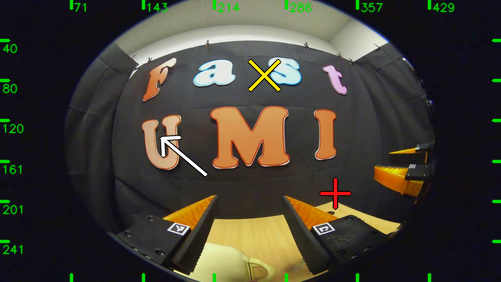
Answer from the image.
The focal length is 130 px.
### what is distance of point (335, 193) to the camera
It's about 537 millimeters away.

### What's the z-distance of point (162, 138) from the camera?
I'd say 520 millimeters.

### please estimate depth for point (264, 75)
Looks like 526 millimeters.

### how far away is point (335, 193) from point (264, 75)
Just about 816 millimeters.

